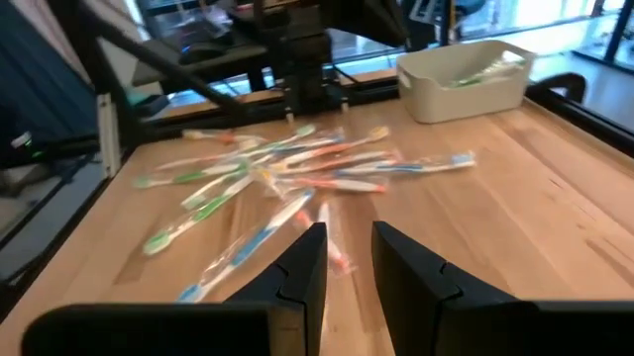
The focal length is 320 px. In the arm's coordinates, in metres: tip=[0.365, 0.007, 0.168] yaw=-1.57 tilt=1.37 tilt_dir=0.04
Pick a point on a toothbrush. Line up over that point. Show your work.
Toothbrush: at (159, 241)
Spot straight below the gripper: below the picture
Error right in the picture ~ -0.236 m
Error up in the picture ~ 0.194 m
Picture right, in the arm's axes = (cos(yaw), sin(yaw)) = (cos(-1.57), sin(-1.57)) = (0.001, -1.000)
Picture up, in the arm's axes = (-sin(yaw), cos(yaw)) = (1.000, 0.001)
Move = error right * picture right + error up * picture up = -0.236 * (0.001, -1.000) + 0.194 * (1.000, 0.001) = (0.194, 0.236) m
New position = tip + move = (0.365, 0.007) + (0.194, 0.236) = (0.559, 0.243) m
Distance to move = sqrt(0.194**2 + 0.236**2) = 0.306 m
Lined up before moving (within 0.02 m)? 0.306 >= 0.02, so no
